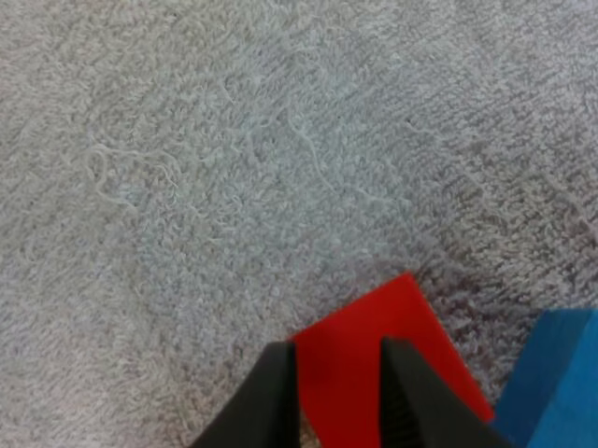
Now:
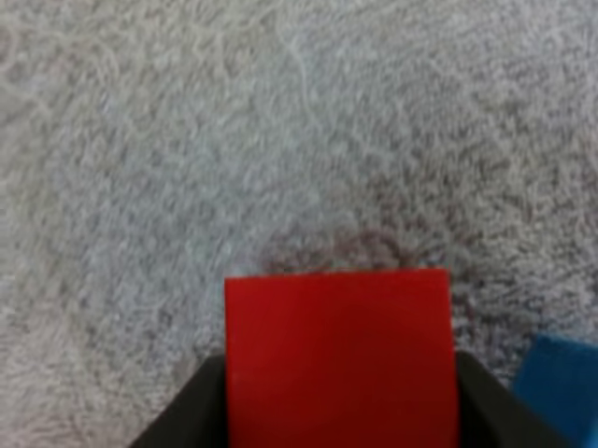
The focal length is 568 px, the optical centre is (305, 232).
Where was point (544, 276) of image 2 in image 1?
[527, 276]
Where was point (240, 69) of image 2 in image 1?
[267, 154]
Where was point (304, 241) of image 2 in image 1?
[333, 276]
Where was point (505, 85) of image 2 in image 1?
[469, 131]
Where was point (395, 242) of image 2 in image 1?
[403, 266]
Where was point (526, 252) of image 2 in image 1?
[509, 259]
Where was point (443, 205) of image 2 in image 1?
[436, 232]
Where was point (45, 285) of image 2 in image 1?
[148, 338]
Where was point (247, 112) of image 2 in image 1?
[276, 186]
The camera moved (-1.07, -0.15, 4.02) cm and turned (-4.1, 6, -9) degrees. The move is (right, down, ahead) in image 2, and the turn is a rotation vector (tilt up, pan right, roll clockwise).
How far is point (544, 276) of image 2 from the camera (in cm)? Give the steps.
Match in image 1: (527, 276)
Lens distortion: small
Corrected for the turn = (527, 276) rotated by (4.1, -6, 9) degrees = (454, 263)
Disparity in x = 454 - 544 = -90 px
Pixels from centre = 454 - 305 = 149 px
Depth = (focal length · move right - pixels from centre · move ahead) / disparity = (568 · (-1.07) - 149 · 4.02) / (-90) = (-607.76 - 598.98) / (-90) = -1206.74 / (-90) = 13.4 cm
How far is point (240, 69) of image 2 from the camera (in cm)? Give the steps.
Match in image 1: (267, 154)
Lens distortion: small
Corrected for the turn = (267, 154) rotated by (4.1, -6, 9) degrees = (222, 101)
Disparity in y = 101 - 69 = 32 px
Pixels from centre = 101 - 232 = -131 px
Depth = (focal length · move down - pixels from centre · move ahead) / disparity = (568 · (-0.15) - (-131) · 4.02) / 32 = (-85.2 - (-526.62)) / 32 = 441.42 / 32 = 13.8 cm
